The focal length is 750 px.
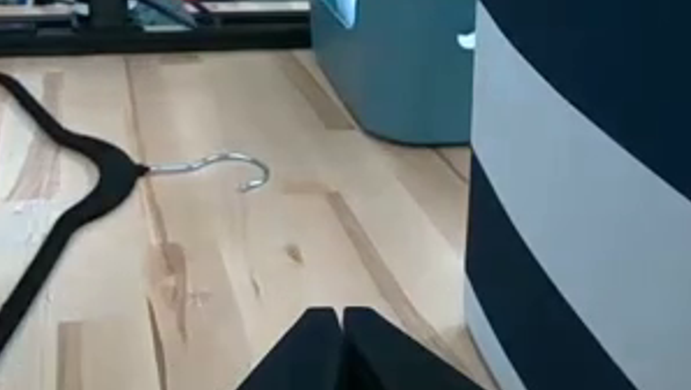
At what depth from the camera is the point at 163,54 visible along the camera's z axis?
701 mm

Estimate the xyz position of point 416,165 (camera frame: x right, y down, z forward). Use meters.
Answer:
(0.048, -0.020, 0.541)

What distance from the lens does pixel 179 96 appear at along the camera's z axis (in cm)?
61.8

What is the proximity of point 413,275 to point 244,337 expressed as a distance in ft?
0.361

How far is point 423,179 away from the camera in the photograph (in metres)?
0.524

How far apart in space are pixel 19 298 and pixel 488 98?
245 mm

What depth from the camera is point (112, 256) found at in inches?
16.09

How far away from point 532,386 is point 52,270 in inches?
9.81

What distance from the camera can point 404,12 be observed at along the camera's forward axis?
20.19 inches

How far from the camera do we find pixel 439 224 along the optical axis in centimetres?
47.5

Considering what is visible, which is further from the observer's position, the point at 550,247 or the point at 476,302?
the point at 476,302

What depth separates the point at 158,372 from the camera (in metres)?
0.331

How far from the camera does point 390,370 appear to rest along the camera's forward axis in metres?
0.082

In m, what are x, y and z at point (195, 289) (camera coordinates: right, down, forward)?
(-0.079, 0.049, 0.390)

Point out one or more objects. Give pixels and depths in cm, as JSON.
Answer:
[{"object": "tub", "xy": [393, 26], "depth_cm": 52.2}]

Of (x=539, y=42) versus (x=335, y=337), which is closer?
(x=335, y=337)

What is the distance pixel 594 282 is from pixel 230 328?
0.628ft

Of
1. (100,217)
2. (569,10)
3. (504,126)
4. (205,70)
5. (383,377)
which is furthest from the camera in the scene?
(205,70)
